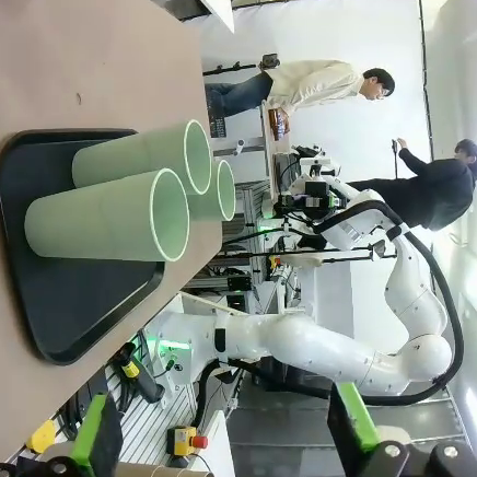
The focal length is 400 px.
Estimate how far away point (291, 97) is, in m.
2.517
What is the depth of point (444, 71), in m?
3.113
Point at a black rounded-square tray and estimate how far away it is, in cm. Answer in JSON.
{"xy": [72, 301], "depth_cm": 45.0}
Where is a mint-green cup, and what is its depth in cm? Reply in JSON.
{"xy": [178, 148], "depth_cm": 40.3}
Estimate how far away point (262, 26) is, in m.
2.996
